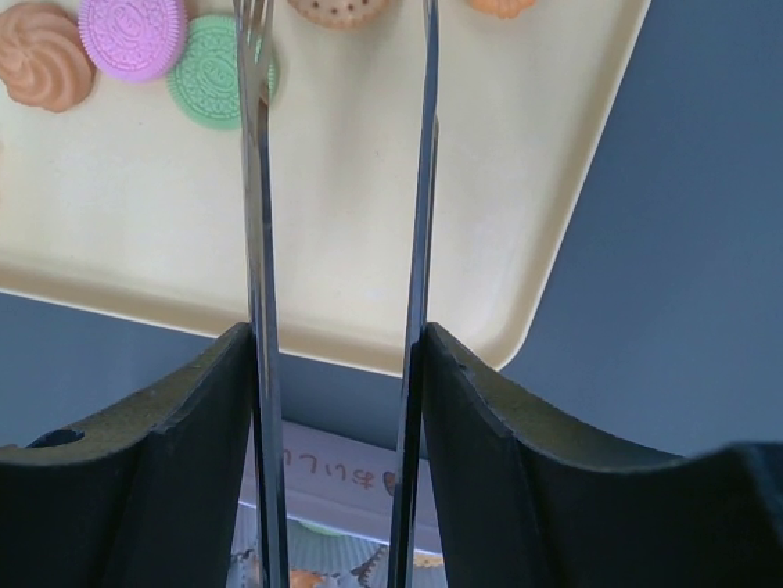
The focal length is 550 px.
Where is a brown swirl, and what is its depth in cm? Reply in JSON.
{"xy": [38, 57], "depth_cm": 20.9}
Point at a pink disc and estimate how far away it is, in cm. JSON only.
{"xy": [133, 15], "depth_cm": 20.5}
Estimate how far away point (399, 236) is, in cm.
24.4
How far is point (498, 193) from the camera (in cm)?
23.5
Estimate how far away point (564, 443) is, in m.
0.07
